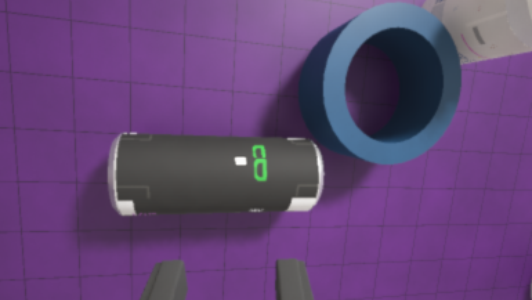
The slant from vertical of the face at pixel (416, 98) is 0 degrees.
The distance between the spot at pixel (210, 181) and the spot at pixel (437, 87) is 175 mm.
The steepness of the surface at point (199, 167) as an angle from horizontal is 19 degrees.
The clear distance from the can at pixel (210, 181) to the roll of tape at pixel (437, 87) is 11 mm.
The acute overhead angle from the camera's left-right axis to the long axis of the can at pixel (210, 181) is 3 degrees.
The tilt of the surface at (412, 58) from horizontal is 90 degrees.
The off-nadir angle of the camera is 15 degrees.
